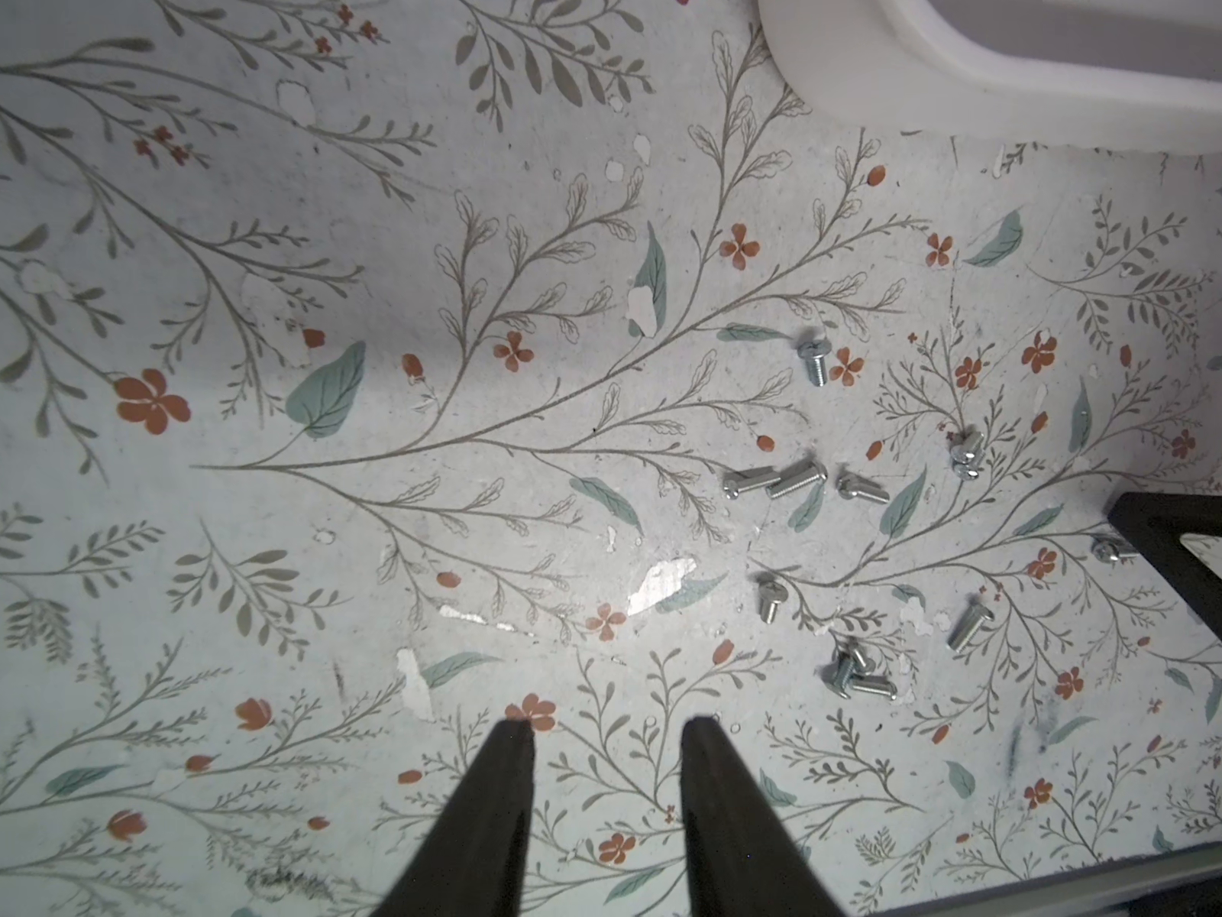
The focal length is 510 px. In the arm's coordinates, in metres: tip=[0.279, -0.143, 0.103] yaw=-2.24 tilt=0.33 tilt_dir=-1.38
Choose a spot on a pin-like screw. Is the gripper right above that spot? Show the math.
Pin-like screw: at (771, 590)
Where the gripper would land: (559, 540)
Gap right in the image ≈ 0.082 m
Gap up in the image ≈ -0.025 m
Image right, in the arm's axes = (cos(yaw), sin(yaw)) = (cos(-2.24), sin(-2.24)) = (-0.620, -0.784)
Image up, in the arm's axes = (-sin(yaw), cos(yaw)) = (0.784, -0.620)
Move = gap right × image right + gap up × image up = 0.082 × (-0.620, -0.784) + (-0.025) × (0.784, -0.620) = (-0.070, -0.049) m
Target = tip + move = (0.279, -0.143) + (-0.070, -0.049) = (0.209, -0.192) m
Length of the move = √((-0.070)² + (-0.049)²) = 0.085 m
Lined up (within 0.02 m)? 0.085 ≥ 0.02, so no
